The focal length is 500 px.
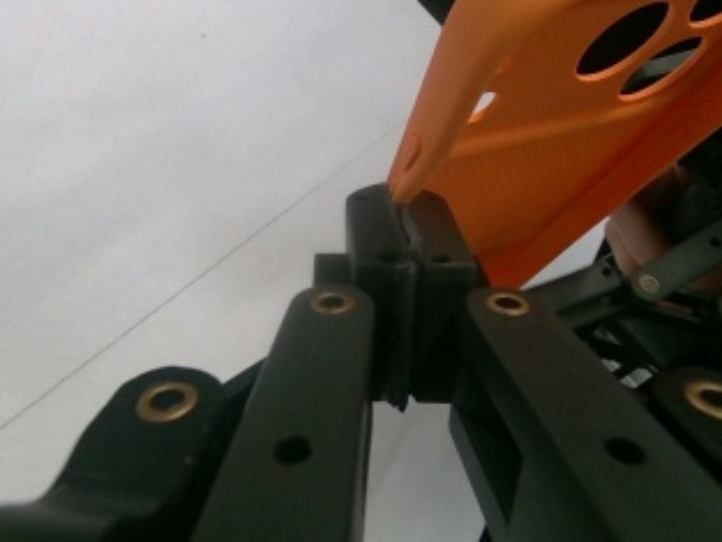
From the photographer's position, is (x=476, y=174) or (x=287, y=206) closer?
(x=476, y=174)

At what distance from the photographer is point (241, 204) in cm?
28.2

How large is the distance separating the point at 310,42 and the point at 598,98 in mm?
309

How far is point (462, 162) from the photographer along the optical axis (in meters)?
0.118

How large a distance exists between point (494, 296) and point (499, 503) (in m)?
0.031

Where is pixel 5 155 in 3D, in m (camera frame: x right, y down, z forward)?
(-0.163, -0.053, 0.227)

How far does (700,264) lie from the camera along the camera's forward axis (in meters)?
0.164

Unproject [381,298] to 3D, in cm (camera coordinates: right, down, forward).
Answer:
(0.4, 0.5, 9.1)

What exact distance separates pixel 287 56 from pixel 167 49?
0.283 ft

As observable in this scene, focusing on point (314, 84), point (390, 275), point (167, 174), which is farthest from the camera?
point (314, 84)

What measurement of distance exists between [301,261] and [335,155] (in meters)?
0.090

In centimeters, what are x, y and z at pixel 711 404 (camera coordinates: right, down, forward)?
(4.4, 1.7, 6.3)

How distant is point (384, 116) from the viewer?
0.382 m

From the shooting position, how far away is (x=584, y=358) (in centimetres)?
6.8

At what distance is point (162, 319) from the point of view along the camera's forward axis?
0.759 ft

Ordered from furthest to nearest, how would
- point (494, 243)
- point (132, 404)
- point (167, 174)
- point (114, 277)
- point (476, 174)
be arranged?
1. point (167, 174)
2. point (114, 277)
3. point (494, 243)
4. point (476, 174)
5. point (132, 404)

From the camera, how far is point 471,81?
8.6 cm

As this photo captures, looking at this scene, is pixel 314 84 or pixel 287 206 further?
pixel 314 84

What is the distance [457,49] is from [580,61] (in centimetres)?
3.3

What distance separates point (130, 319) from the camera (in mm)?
224

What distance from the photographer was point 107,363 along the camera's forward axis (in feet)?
0.694

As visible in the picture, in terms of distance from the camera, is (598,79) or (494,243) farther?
(494,243)

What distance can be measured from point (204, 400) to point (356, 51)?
1.276ft
